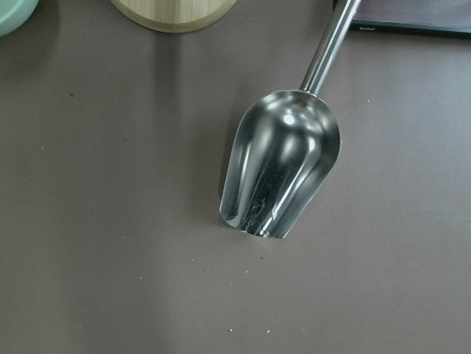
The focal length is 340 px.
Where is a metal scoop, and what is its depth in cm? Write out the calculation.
Position in the image: (287, 143)
Endpoints: (257, 101), (338, 127)
Size in the image = sqrt((338 - 257)^2 + (127 - 101)^2) = 85 px
True size: about 7.9 cm
Depth = focal length * true size / size in the image = 340 * 7.9 / 85 = 31.6 cm
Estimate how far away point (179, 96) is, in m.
0.34
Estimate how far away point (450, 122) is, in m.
0.37
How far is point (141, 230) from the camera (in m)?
0.34
